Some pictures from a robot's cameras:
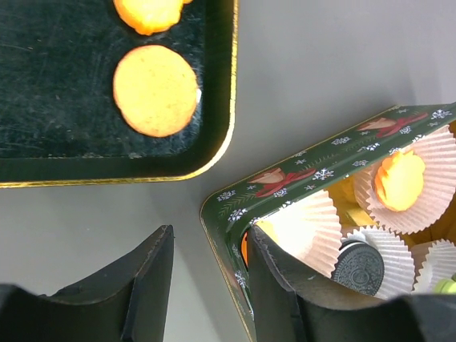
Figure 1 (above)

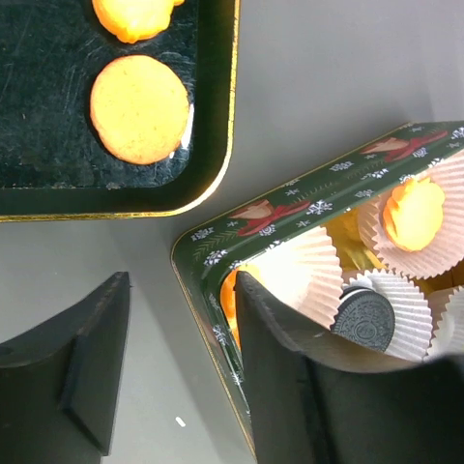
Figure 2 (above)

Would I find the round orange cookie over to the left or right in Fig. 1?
left

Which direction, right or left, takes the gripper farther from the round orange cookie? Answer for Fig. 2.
right

